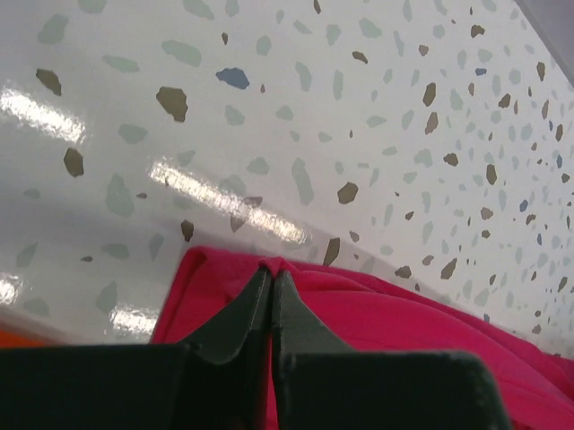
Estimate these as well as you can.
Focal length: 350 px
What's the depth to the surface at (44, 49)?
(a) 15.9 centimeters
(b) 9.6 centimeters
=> a
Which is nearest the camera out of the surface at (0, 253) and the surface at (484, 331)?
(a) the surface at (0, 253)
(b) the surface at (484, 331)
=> a
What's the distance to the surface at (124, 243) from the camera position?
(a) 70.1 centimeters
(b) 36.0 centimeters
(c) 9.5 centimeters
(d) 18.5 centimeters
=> d
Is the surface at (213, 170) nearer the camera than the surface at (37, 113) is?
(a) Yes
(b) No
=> b
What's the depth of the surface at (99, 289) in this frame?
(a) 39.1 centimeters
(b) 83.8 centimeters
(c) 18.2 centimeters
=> c
